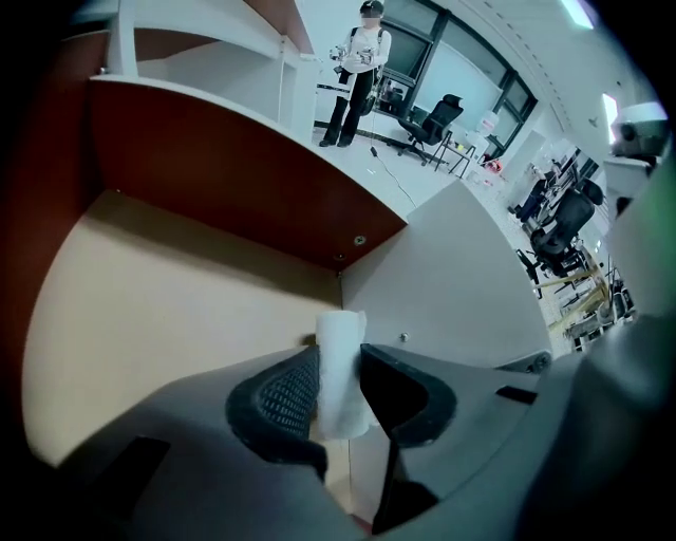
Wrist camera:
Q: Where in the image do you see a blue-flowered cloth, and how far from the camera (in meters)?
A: Not in view
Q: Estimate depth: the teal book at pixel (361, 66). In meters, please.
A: Teal book not found
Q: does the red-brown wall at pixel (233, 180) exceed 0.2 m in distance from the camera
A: No
